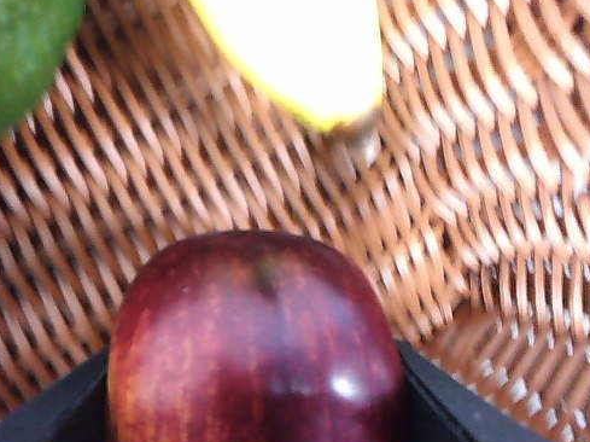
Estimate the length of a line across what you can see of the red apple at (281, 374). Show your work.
Real size ≈ 5.1 cm
Edges: (109, 374), (402, 374)
Size in the image = 402 - 109 = 293 px
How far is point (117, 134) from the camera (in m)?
0.14
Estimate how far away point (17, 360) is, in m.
0.15
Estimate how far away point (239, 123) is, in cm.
14.9
